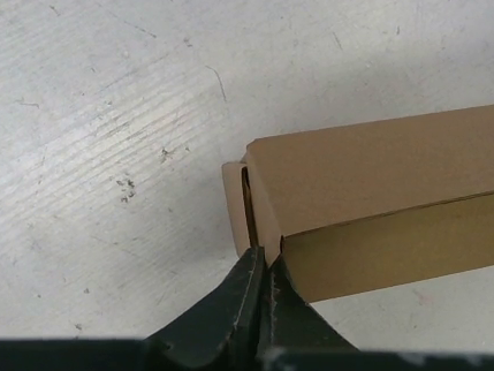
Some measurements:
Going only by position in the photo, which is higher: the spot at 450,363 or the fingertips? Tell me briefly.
The fingertips are higher in the photo.
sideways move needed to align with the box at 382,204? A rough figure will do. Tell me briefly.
The TCP must translate sideways to align with the box at 382,204, by 4 cm right.
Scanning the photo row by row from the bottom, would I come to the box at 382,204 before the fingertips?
No.
